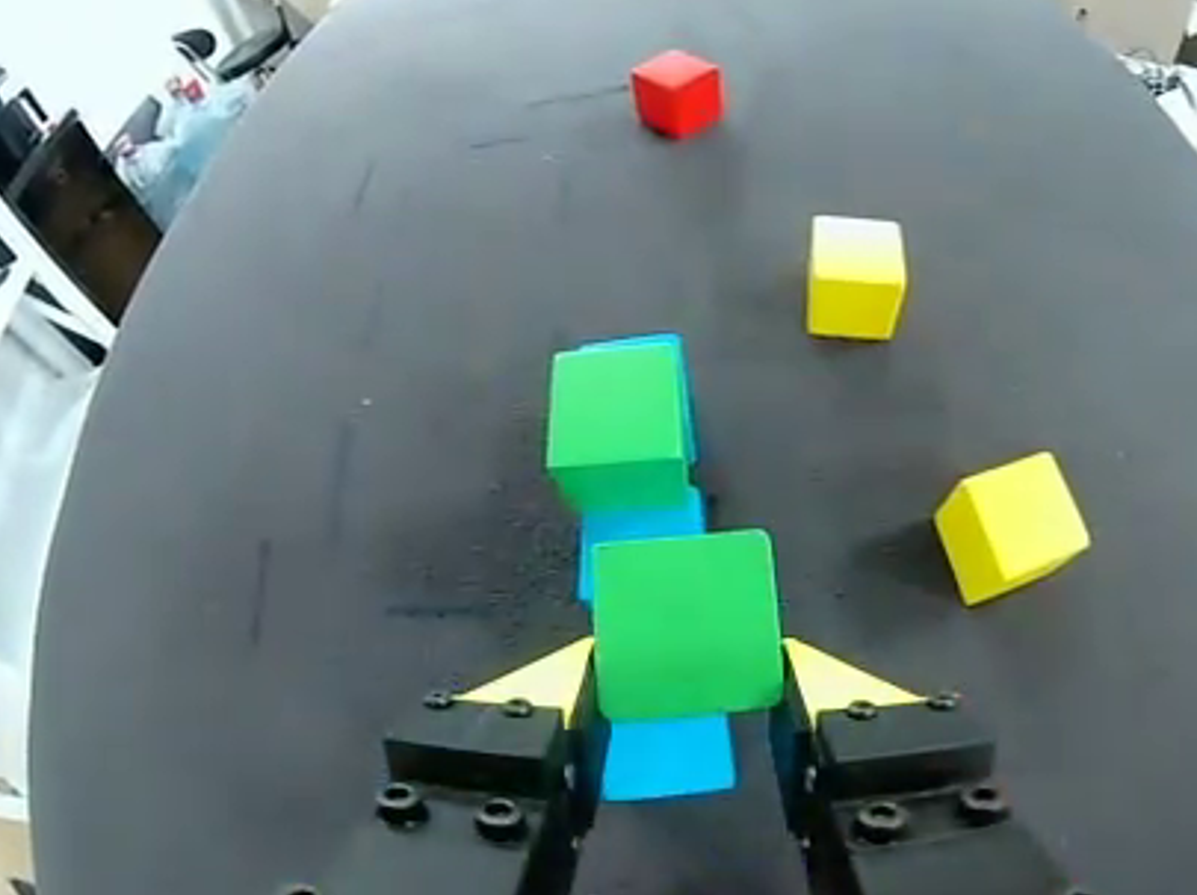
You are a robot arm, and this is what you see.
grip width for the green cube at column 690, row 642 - 1.2 inches
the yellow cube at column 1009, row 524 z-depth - 5.8 inches
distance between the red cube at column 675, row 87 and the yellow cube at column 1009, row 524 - 8.9 inches
